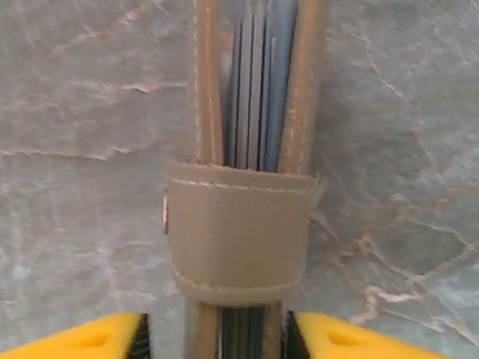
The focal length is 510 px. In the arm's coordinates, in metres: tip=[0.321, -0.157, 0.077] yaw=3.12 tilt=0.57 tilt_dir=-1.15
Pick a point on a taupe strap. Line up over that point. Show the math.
Taupe strap: at (240, 265)
Spot straight below the gripper: (217, 337)
Error right in the picture: about 0.007 m
Error up in the picture: about 0.014 m
Picture right, in the arm's axes = (cos(yaw), sin(yaw)) = (cos(3.12), sin(3.12)) = (-1.000, 0.022)
Picture up, in the arm's axes = (-sin(yaw), cos(yaw)) = (-0.022, -1.000)
Move = error right * picture right + error up * picture up = 0.007 * (-1.000, 0.022) + 0.014 * (-0.022, -1.000) = (-0.007, -0.014) m
Target = tip + move = (0.321, -0.157) + (-0.007, -0.014) = (0.314, -0.171) m
Length of the move = sqrt((-0.007)^2 + (-0.014)^2) = 0.016 m
Already lined up (within 0.02 m)? 0.016 < 0.02, so yes
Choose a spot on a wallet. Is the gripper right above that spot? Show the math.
Wallet: at (243, 227)
Spot straight below the gripper: (217, 337)
Error right in the picture: about 0.008 m
Error up in the picture: about 0.020 m
Picture right, in the arm's axes = (cos(yaw), sin(yaw)) = (cos(3.12), sin(3.12)) = (-1.000, 0.022)
Picture up, in the arm's axes = (-sin(yaw), cos(yaw)) = (-0.022, -1.000)
Move = error right * picture right + error up * picture up = 0.008 * (-1.000, 0.022) + 0.020 * (-0.022, -1.000) = (-0.008, -0.020) m
Target = tip + move = (0.321, -0.157) + (-0.008, -0.020) = (0.313, -0.177) m
Length of the move = sqrt((-0.008)^2 + (-0.020)^2) = 0.022 m
Lined up (within 0.02 m)? 0.022 >= 0.02, so no
